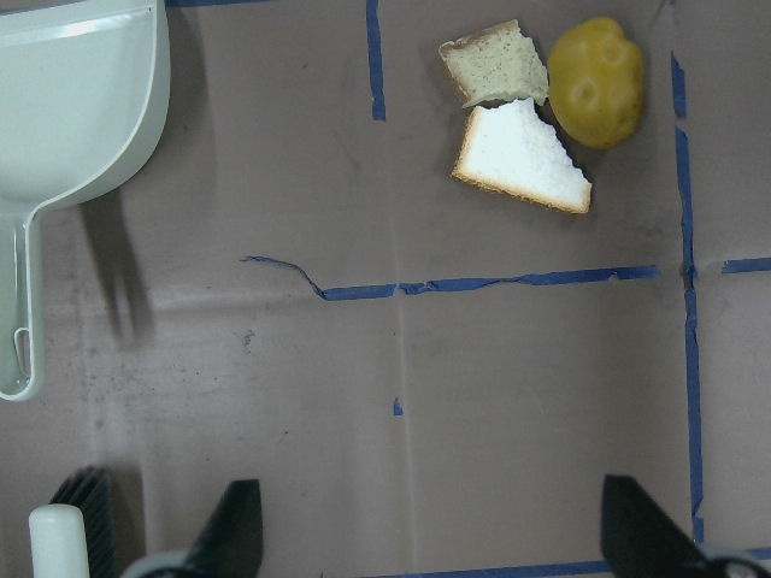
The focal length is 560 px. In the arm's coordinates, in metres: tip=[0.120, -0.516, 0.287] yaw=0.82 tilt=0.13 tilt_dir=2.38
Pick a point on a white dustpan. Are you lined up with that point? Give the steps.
White dustpan: pixel (84, 65)
Spot straight below the gripper: (404, 367)
Gap right in the image ≈ -0.245 m
Gap up in the image ≈ 0.242 m
Image right, in the arm's axes = (cos(yaw), sin(yaw)) = (cos(0.82), sin(0.82)) = (0.682, 0.731)
Image up, in the arm's axes = (-sin(yaw), cos(yaw)) = (-0.731, 0.682)
Move = gap right · image right + gap up · image up = -0.245 · (0.682, 0.731) + 0.242 · (-0.731, 0.682) = (-0.344, -0.014) m
Goal = tip + move = (0.120, -0.516) + (-0.344, -0.014) = (-0.224, -0.530) m
Length of the move = √((-0.344)² + (-0.014)²) = 0.344 m
Lined up (within 0.02 m)? 0.344 ≥ 0.02, so no
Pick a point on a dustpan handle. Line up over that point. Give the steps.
Dustpan handle: pixel (19, 229)
Spot straight below the gripper: (404, 367)
Gap right in the image ≈ -0.262 m
Gap up in the image ≈ 0.107 m
Image right, in the arm's axes = (cos(yaw), sin(yaw)) = (cos(0.82), sin(0.82)) = (0.682, 0.731)
Image up, in the arm's axes = (-sin(yaw), cos(yaw)) = (-0.731, 0.682)
Move = gap right · image right + gap up · image up = -0.262 · (0.682, 0.731) + 0.107 · (-0.731, 0.682) = (-0.257, -0.119) m
Goal = tip + move = (0.120, -0.516) + (-0.257, -0.119) = (-0.137, -0.635) m
Length of the move = √((-0.257)² + (-0.119)²) = 0.283 m
Lined up before moving (within 0.02 m)? 0.283 ≥ 0.02, so no
